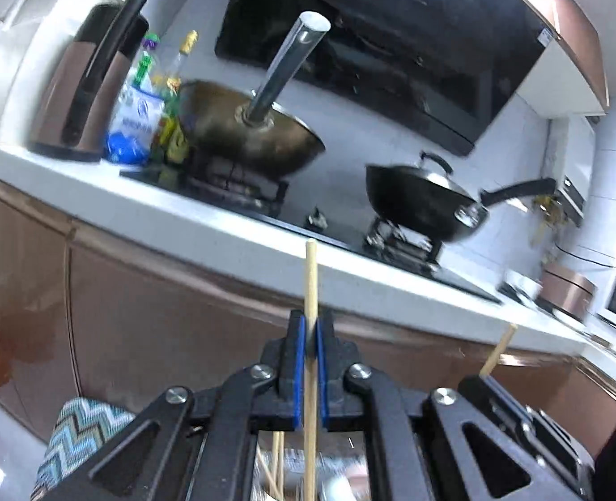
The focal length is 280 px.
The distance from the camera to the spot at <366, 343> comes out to 31.6cm.
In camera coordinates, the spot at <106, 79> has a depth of 26.1cm.
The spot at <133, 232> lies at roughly 24.6cm from the camera.
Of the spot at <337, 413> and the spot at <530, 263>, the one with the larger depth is the spot at <530, 263>.
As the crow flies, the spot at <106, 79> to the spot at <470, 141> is 99.5cm.
